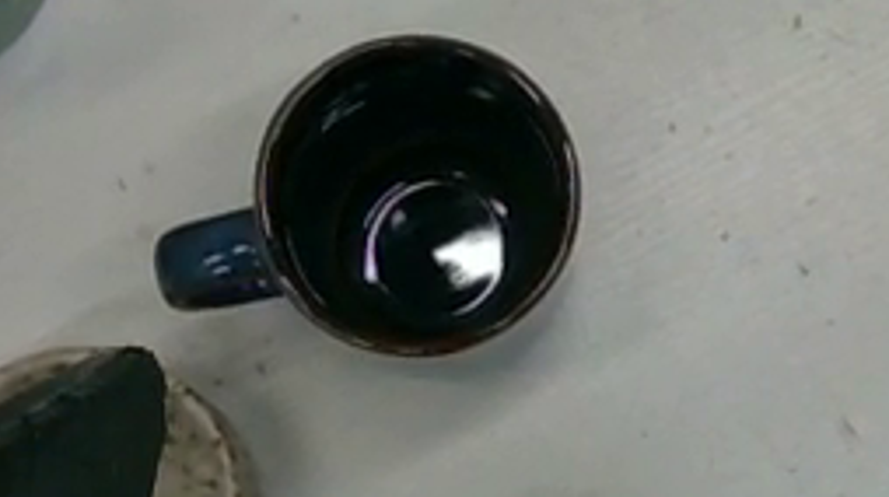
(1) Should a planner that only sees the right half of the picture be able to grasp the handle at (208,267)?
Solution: no
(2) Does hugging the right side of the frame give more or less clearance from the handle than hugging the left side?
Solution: more
